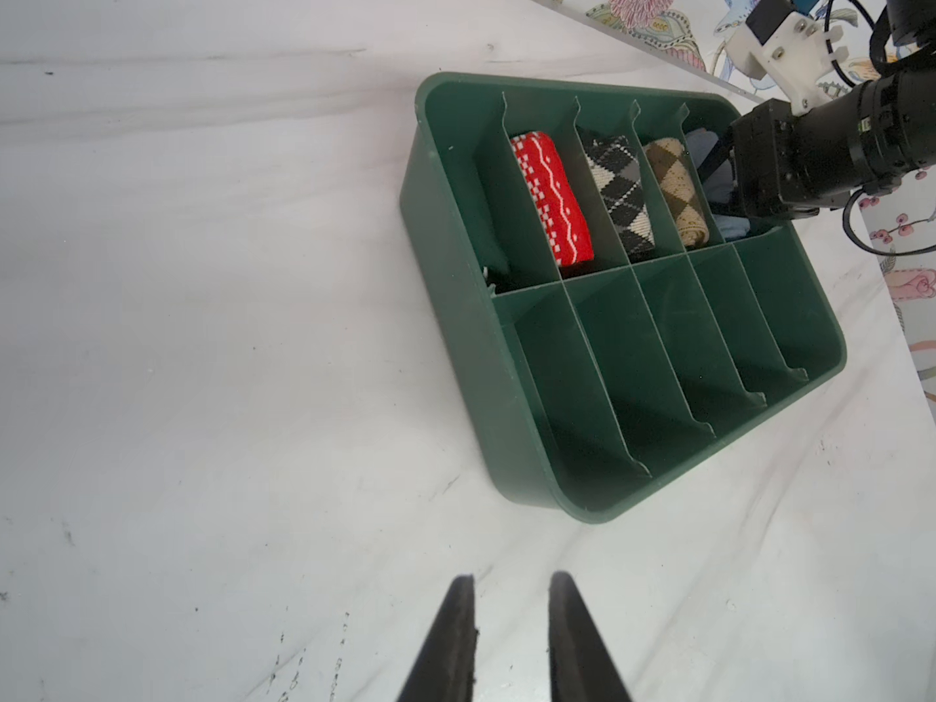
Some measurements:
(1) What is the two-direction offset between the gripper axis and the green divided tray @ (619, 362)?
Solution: 77mm right; 58mm down
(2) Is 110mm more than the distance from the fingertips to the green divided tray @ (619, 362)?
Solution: nope
